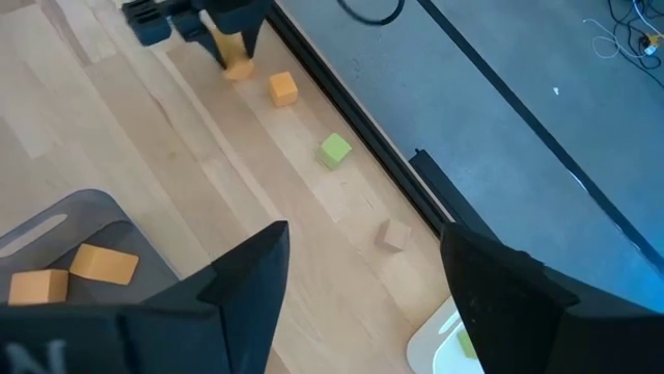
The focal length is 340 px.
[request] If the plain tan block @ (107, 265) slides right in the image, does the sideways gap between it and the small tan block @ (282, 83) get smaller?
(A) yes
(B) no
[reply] A
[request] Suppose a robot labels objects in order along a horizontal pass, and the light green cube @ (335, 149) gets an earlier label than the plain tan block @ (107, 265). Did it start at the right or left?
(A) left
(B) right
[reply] B
